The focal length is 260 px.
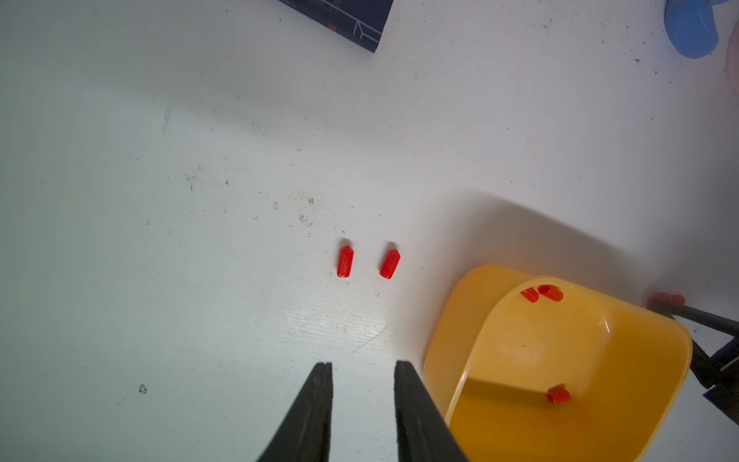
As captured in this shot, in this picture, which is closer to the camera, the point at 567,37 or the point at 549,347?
the point at 567,37

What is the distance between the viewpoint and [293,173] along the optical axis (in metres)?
0.199

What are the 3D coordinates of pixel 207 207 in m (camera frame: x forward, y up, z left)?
(0.191, 0.014, 0.117)

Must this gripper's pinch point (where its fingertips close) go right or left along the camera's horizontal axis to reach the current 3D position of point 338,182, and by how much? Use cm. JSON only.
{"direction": "left", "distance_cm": 2.2}

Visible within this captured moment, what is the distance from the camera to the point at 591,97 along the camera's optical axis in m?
0.242

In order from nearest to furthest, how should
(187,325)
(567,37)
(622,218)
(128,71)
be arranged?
(128,71) < (187,325) < (567,37) < (622,218)

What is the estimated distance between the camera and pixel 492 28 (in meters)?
0.211

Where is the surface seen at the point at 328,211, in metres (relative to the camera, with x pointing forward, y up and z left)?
(0.210, 0.012, 0.031)

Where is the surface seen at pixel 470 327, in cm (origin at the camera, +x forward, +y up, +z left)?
(19.4, -7.0, -7.9)

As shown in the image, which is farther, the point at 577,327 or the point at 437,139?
the point at 577,327

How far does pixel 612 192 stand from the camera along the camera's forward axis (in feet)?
0.881

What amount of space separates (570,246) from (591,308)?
80mm

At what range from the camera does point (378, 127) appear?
0.206 meters

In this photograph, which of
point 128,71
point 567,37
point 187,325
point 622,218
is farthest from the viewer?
point 622,218

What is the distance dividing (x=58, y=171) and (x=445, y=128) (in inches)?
10.85

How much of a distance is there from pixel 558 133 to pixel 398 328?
0.228 m

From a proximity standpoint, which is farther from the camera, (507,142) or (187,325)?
(507,142)

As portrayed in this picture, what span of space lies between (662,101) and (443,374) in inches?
13.19

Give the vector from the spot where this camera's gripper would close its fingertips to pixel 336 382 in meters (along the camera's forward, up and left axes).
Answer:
(0.146, -0.085, 0.027)

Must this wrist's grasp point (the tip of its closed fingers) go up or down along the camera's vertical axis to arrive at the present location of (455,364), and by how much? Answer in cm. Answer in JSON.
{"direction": "down", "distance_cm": 4.7}

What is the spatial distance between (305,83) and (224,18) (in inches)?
2.42

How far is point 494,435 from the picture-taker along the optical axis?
0.249 meters

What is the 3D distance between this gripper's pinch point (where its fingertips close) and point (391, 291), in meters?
0.142

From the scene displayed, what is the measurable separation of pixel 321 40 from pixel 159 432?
0.320 m

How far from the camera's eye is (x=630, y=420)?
266 mm

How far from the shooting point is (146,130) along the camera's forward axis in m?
0.174

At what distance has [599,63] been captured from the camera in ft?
0.780
